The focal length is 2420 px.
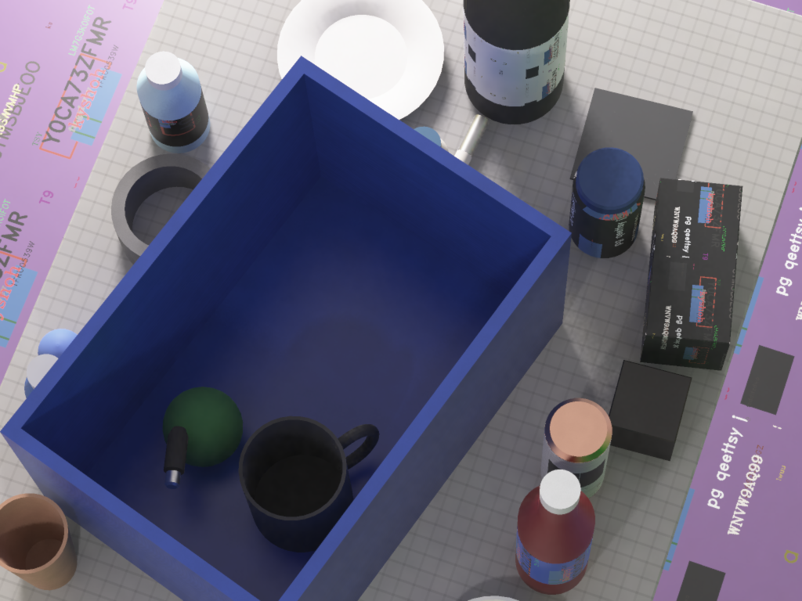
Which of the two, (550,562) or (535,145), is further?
(535,145)

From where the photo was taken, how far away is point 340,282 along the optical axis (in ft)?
6.824

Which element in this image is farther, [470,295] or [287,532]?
[470,295]

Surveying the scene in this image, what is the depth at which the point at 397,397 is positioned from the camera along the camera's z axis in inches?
80.50

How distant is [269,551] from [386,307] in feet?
0.767

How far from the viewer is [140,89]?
204.8cm

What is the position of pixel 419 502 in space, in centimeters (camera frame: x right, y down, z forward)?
(1.5, 16.5, 197.1)

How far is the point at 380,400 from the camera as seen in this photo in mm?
2044

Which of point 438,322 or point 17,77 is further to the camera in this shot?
point 17,77

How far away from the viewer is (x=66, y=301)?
2.085 metres

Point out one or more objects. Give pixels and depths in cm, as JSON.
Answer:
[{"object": "jar", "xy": [606, 203], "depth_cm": 197.3}, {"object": "bottle", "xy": [554, 534], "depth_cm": 183.4}]

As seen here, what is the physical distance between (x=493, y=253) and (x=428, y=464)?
193 mm

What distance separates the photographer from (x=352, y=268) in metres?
2.084

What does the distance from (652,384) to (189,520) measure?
0.401 m

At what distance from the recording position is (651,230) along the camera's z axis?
2090 mm

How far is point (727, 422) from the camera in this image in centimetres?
268.5

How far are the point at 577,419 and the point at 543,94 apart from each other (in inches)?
12.92

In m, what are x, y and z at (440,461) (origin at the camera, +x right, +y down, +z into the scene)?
(0.032, 0.130, 1.945)
